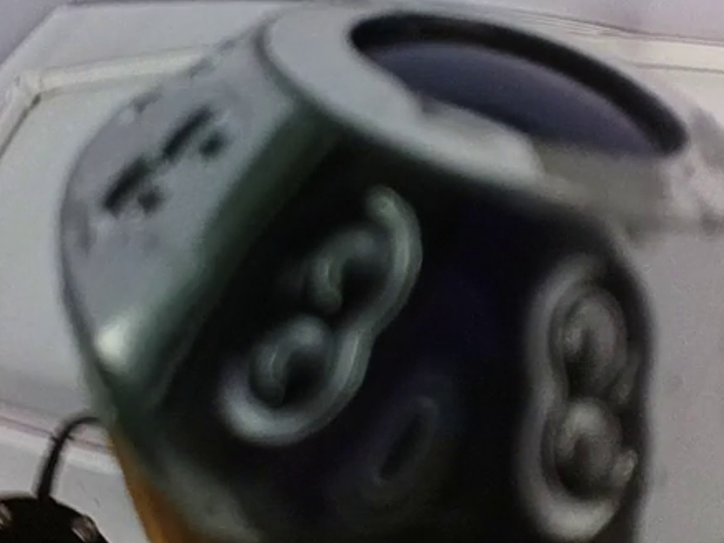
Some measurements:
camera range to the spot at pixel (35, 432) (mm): 354
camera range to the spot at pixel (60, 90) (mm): 575
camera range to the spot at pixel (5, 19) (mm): 656
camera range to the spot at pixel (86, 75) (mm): 576
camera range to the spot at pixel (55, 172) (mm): 497
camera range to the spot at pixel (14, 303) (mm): 420
